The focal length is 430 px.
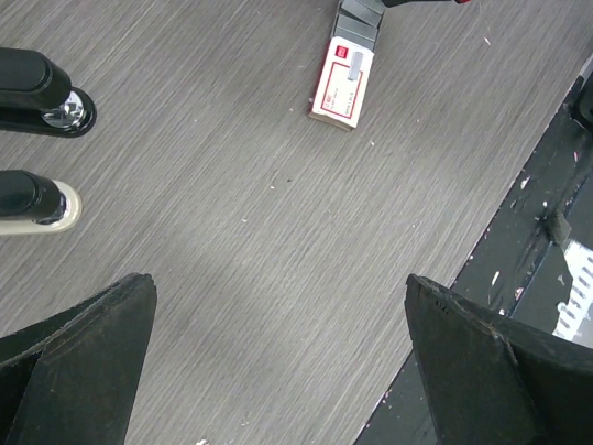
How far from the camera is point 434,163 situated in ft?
1.248

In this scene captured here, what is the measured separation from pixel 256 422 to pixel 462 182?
0.868 feet

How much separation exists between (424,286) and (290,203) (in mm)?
220

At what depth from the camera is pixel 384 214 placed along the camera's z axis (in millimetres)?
363

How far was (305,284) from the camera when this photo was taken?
340 mm

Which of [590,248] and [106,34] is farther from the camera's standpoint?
[590,248]

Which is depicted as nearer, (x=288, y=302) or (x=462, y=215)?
(x=288, y=302)

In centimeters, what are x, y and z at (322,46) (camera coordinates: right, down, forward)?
(2.2, -14.7, 36.5)

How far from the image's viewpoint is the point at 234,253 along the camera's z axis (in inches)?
12.94

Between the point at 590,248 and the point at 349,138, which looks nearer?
the point at 349,138

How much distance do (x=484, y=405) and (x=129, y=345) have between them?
9.3 centimetres

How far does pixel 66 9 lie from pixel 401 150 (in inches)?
11.16

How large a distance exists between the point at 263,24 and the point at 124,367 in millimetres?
311

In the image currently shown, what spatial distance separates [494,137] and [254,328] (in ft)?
0.905

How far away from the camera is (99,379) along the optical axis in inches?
4.00

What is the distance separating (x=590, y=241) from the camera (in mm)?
413

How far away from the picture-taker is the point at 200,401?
31.1 centimetres

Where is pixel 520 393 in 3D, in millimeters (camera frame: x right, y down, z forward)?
(41, 31, 78)

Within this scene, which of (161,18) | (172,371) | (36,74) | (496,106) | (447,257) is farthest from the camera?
(496,106)

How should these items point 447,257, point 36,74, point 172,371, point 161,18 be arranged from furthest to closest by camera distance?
1. point 447,257
2. point 161,18
3. point 172,371
4. point 36,74

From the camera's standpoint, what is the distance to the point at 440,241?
1.226 feet

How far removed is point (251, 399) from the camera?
1.050 ft

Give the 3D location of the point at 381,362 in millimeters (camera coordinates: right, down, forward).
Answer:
(69, 114, 349)
